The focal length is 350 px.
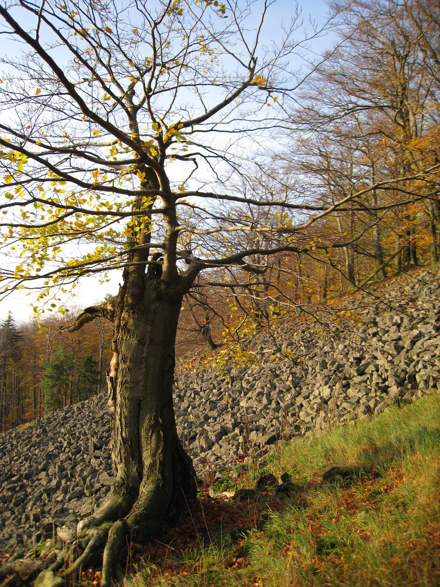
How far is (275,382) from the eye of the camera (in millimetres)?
9602

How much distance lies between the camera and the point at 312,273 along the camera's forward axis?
1131 centimetres

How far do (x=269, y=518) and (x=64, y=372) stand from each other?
1141 inches

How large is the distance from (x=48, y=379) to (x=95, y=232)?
2817 cm

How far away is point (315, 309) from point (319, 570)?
30.4ft

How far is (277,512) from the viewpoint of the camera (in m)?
3.57

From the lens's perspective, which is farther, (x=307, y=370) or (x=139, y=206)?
(x=307, y=370)

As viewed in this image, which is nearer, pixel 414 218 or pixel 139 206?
pixel 139 206

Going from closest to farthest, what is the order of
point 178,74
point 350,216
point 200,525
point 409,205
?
point 200,525 < point 178,74 < point 350,216 < point 409,205

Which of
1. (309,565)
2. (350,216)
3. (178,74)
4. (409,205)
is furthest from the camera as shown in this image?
(409,205)

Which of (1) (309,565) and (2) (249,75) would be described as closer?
(1) (309,565)

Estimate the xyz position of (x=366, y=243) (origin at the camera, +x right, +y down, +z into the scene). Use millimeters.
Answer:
(1936, -664, 4672)

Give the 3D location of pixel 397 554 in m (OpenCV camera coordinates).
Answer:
(1.14, 1.67, 2.27)

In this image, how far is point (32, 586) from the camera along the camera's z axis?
2.80 meters

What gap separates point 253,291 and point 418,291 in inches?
320

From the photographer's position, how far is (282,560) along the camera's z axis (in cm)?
258

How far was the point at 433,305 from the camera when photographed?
30.3 ft

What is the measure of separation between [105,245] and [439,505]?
13.1ft

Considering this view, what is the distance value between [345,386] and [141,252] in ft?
18.8

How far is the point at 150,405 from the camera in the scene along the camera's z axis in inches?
152

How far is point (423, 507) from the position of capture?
2688 mm

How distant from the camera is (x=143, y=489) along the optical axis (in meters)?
3.61

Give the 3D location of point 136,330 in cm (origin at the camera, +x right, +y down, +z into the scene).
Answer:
(-95, 42, 402)
